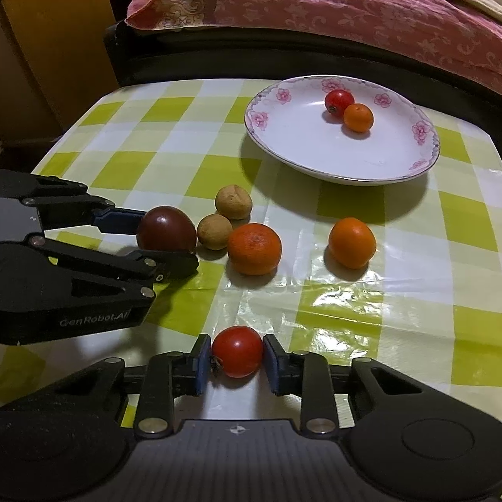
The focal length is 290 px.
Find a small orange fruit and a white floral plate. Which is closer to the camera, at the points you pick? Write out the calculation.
Small orange fruit: pixel (253, 248), depth: about 17.5 cm
White floral plate: pixel (287, 119), depth: about 26.1 cm
Compare the depths: 17.5 < 26.1
Closer: small orange fruit
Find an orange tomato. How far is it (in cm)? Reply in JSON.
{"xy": [358, 117], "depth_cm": 22.7}
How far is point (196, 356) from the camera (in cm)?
11.2
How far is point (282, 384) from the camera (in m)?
0.098
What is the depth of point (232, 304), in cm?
18.6
